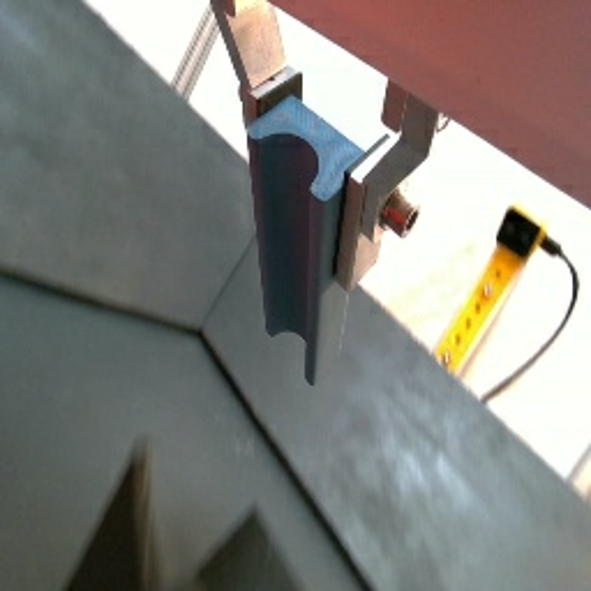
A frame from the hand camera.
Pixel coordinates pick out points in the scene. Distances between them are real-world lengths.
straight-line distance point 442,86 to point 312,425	31.3 cm
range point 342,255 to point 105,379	21.2 cm
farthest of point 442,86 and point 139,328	Point 139,328
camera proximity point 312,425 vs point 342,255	Point 342,255
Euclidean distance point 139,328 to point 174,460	13.2 cm
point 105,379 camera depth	26.1 cm
